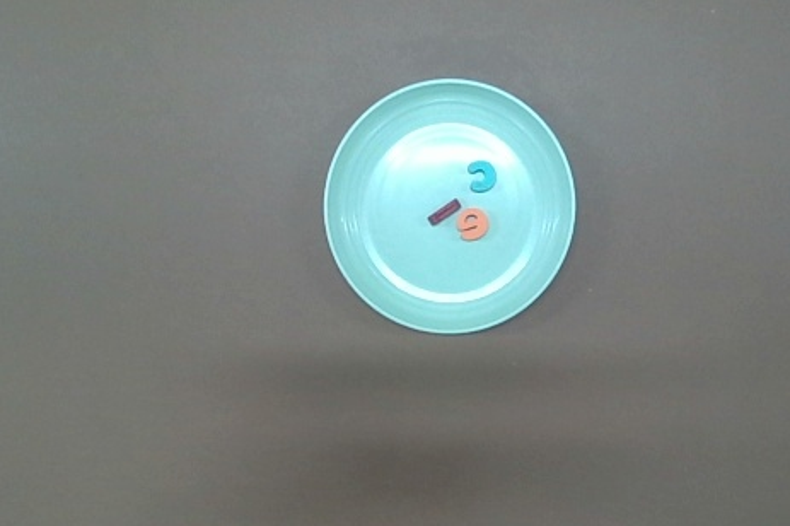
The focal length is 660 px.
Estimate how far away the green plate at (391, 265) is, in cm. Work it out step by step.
True size ~ 19.8 cm
Opposite edges: (409, 327), (490, 85)
Apparent size = sqrt((490 - 409)**2 + (327 - 85)**2) = 255 px
Distance from the camera = focal length * true size / apparent size = 660 * 19.8 / 255 = 51.2 cm
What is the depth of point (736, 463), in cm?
57.3
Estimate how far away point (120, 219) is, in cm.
55.3
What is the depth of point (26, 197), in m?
0.55
